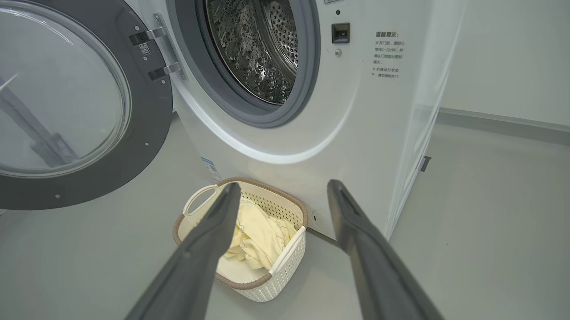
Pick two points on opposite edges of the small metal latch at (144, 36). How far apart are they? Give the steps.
True size ≈ 6.8 cm
Opposite edges: (131, 41), (164, 30)
Apparent size = sqrt((164 - 131)^2 + (41 - 30)^2) = 35 px
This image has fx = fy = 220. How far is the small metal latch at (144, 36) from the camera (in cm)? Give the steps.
Depth = focal length * true size / apparent size = 220 * 6.8 / 35 = 42.7 cm
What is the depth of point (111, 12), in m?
0.38
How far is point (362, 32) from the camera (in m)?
0.23
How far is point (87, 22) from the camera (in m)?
0.36
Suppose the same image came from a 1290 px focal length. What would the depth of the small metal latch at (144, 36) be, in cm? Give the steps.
Depth = focal length * true size / apparent size = 1290 * 6.8 / 35 = 250.6 cm
